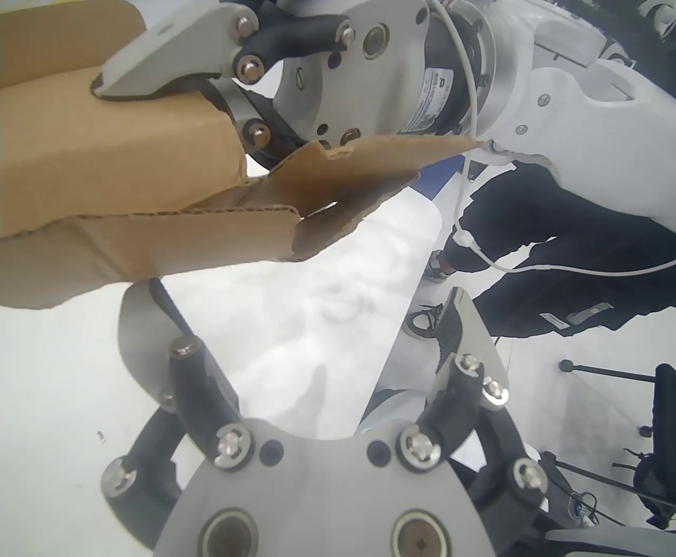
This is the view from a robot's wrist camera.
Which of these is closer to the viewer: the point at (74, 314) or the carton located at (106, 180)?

The carton located at (106, 180).

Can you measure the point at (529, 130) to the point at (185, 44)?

Approximately 19.5 centimetres.

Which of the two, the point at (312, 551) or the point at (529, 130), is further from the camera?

The point at (529, 130).

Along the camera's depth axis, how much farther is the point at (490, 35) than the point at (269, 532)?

Approximately 6.8 centimetres.

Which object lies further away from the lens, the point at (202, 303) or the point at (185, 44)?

The point at (202, 303).

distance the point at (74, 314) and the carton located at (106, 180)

Approximately 29.3 centimetres.

